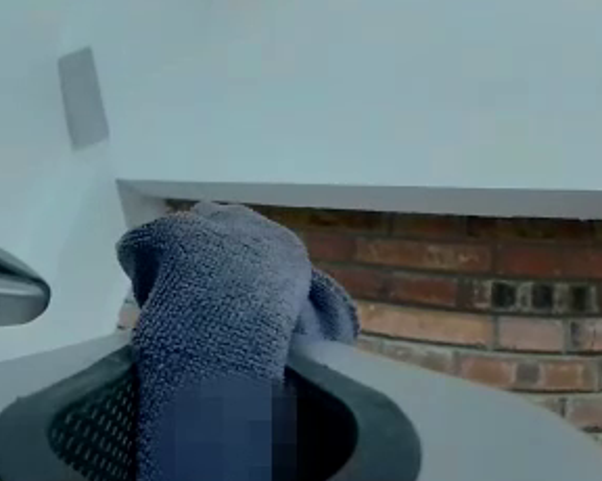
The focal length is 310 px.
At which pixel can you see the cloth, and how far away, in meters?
(205, 354), 0.077 meters

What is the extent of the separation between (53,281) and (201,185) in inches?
14.33

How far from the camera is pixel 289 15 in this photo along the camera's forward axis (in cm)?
66.7

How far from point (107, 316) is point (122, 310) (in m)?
0.037

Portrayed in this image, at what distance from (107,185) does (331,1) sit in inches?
27.16

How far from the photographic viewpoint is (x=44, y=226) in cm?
53.3

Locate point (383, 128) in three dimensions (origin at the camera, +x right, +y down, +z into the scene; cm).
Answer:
(13.5, -16.8, 49.1)

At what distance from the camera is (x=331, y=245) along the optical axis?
1.978ft

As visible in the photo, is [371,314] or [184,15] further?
[184,15]

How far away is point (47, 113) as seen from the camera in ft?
1.727

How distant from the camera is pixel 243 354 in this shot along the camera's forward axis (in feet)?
0.268

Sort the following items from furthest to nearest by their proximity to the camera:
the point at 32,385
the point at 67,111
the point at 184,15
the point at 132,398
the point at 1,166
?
the point at 184,15 > the point at 67,111 > the point at 1,166 > the point at 132,398 > the point at 32,385

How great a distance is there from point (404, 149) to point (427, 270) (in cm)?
20.4

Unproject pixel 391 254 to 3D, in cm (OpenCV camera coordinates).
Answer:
(15.6, 2.5, 57.3)

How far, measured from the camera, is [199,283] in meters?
0.079

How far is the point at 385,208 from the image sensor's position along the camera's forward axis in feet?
1.728

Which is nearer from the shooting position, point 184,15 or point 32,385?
point 32,385

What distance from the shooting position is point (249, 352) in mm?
83
